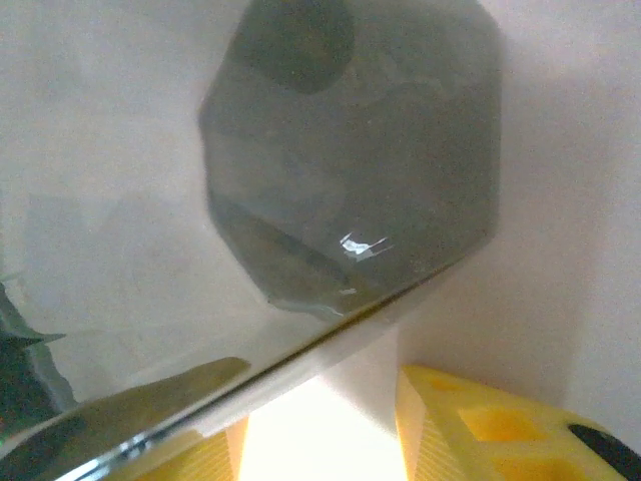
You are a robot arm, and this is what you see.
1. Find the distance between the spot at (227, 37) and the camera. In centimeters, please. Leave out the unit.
12
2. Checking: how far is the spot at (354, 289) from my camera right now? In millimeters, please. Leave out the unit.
99
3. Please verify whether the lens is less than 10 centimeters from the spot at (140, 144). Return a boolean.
False
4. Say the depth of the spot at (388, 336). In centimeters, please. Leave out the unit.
9
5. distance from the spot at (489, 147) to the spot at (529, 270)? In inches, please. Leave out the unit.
1
